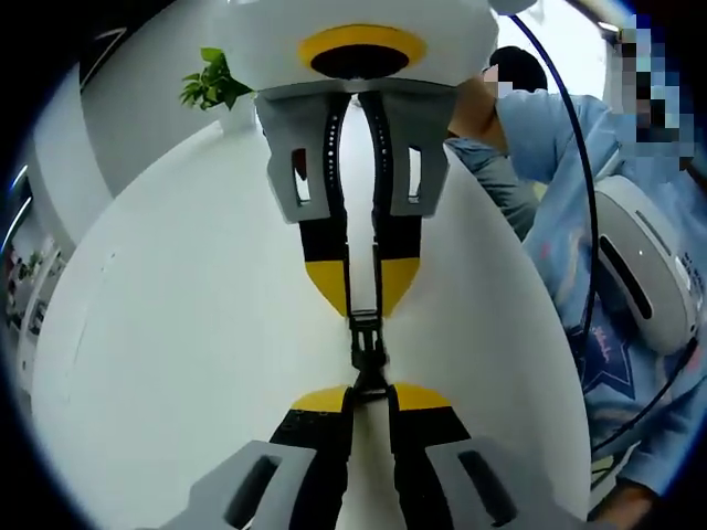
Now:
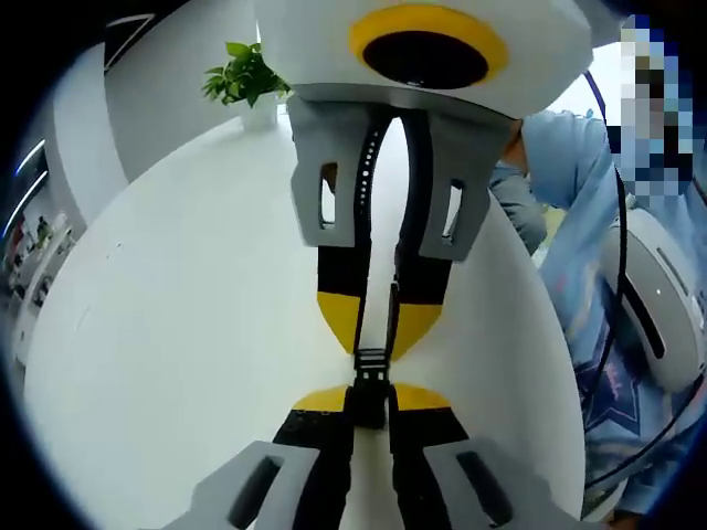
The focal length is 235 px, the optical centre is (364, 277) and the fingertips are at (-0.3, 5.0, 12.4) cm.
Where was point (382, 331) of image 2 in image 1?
[371, 292]
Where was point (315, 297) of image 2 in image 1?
[303, 267]
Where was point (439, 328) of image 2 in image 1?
[421, 283]
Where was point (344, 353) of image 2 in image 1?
[338, 318]
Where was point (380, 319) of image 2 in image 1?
[366, 282]
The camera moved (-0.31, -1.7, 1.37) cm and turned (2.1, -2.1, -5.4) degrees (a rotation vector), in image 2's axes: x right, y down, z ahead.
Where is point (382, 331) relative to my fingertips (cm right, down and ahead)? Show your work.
Match in image 1: (371, 292)
Lens distortion: small
Corrected for the turn = (371, 292) rotated by (-2.1, 2.1, 5.4) degrees = (378, 302)
Disparity in y = 302 - 331 = -29 px
Pixels from centre = 302 - 277 = 25 px
Depth = (focal length · move down - pixels from centre · move ahead) / disparity = (235 · (-1.7) - 25 · 1.37) / (-29) = (-399.5 - 34.25) / (-29) = -433.75 / (-29) = 15.0 cm
Right of the camera = (x - centre x) · depth / focal length = (382 - 364) · 15.0 / 235 = 1.1 cm
Down from the camera = (y - centre y) · depth / focal length = (331 - 277) · 15.0 / 235 = 3.4 cm
Offset = (right, down, depth) - fingertips = (1.1, 3.4, 15.0) - (-0.3, 5.0, 12.4) = (1.4, -1.6, 2.6) cm
Is that point where the fingertips would close? no
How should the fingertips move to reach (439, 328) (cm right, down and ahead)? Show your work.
Match in image 1: (421, 283)
Lens distortion: too large to triangulate
Estimated depth ≈ 15.1 cm
Right of the camera ≈ 5.1 cm
Down from the camera ≈ 3.5 cm
Offset = (right, down, depth) - fingertips = (5.1, 3.5, 15.1) - (-0.3, 5.0, 12.4) = (5.4, -1.5, 2.7) cm
Is that point where the fingertips would close? no
